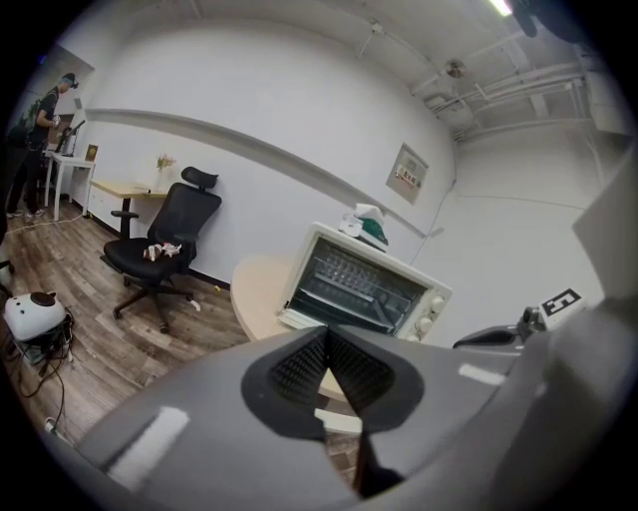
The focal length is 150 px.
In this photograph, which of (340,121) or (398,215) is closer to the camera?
(340,121)

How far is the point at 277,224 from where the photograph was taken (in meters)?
1.326

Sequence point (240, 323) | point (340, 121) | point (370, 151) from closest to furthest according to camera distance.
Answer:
point (240, 323) < point (340, 121) < point (370, 151)

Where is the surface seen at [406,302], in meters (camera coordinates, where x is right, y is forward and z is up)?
(0.242, 0.389, -0.139)

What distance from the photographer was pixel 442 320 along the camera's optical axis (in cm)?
113.5

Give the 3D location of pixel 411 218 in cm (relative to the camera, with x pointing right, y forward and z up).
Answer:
(98.5, 149.6, 40.4)

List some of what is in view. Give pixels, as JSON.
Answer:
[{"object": "oven", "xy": [364, 283]}]

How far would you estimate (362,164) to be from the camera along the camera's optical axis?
1.220m

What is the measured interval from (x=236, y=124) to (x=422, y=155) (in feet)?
6.115

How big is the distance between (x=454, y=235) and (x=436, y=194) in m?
0.548

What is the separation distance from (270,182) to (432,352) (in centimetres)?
143.5

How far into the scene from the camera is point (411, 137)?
1.234 metres

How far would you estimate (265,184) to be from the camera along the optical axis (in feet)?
3.953

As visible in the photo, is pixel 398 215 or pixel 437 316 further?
pixel 398 215

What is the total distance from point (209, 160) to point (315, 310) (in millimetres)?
1516

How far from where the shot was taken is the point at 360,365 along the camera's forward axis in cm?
7.0

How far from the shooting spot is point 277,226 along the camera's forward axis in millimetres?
1330

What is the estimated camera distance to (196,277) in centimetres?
128.4
